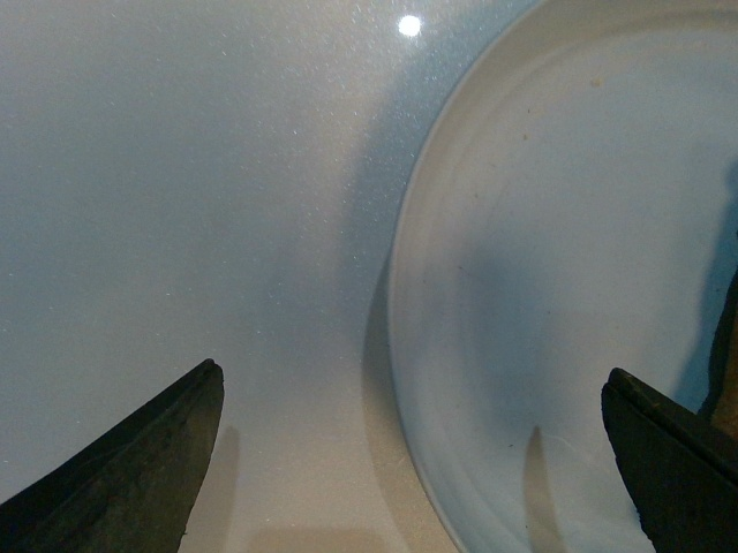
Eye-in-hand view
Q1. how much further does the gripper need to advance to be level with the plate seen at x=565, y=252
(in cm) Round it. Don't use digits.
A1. four centimetres

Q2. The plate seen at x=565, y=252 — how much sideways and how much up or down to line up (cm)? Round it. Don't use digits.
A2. right by five centimetres / up by one centimetre

